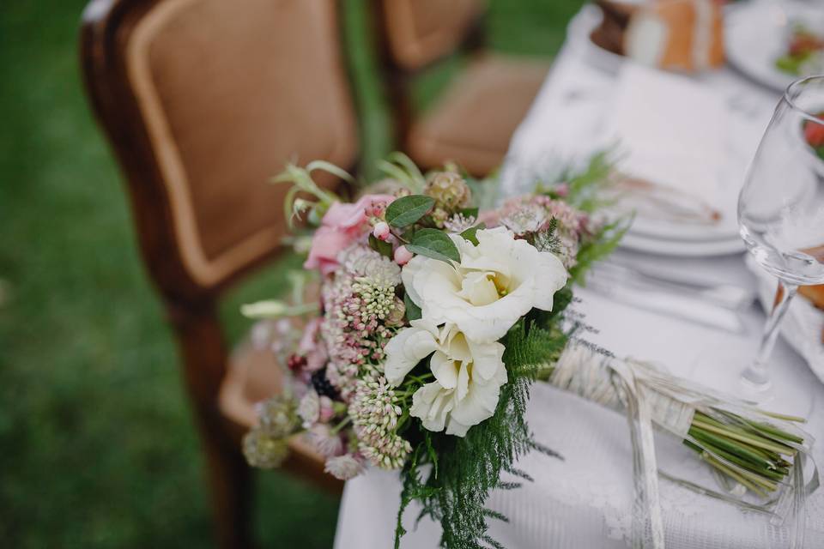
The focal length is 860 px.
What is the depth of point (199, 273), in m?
1.205
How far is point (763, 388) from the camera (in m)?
0.819
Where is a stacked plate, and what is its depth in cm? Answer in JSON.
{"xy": [686, 236], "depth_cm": 93.8}
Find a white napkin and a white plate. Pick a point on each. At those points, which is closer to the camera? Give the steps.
White napkin: at (669, 130), depth ≈ 105.2 cm
White plate: at (682, 246), depth ≈ 93.9 cm
Compare the depths: 93.9 < 105.2
Closer to the camera: white plate
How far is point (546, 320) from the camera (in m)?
0.763
